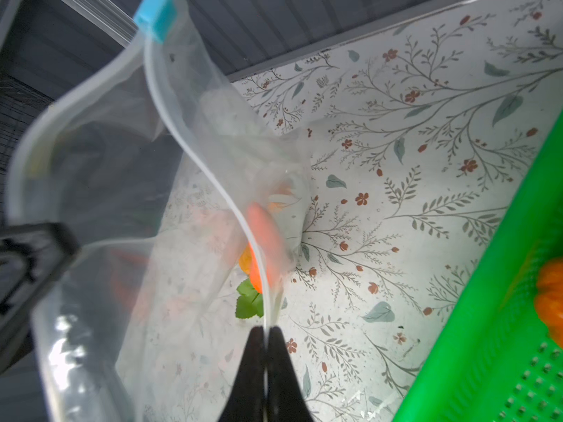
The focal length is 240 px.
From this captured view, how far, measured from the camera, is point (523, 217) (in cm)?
15.0

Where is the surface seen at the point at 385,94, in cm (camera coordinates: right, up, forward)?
(13.8, 14.7, 32.3)

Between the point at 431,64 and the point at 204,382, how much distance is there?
20.78 inches

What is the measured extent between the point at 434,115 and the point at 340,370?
0.293m

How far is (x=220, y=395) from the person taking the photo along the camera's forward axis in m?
0.363

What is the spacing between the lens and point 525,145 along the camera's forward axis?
23.1 cm

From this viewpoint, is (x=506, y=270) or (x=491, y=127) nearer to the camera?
(x=506, y=270)

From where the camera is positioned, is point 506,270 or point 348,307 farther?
point 348,307

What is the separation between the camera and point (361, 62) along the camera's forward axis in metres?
0.357

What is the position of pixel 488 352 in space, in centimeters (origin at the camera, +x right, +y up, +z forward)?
(14.8, -9.5, 18.2)

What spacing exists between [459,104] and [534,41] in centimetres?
7.5

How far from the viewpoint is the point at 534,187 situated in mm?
149

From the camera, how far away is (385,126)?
31.3 cm

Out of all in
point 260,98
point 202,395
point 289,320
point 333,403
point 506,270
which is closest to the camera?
point 506,270

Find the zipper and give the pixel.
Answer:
[225,193]

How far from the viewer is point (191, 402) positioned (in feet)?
1.245

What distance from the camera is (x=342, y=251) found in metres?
0.307

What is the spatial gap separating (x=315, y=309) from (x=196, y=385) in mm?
242
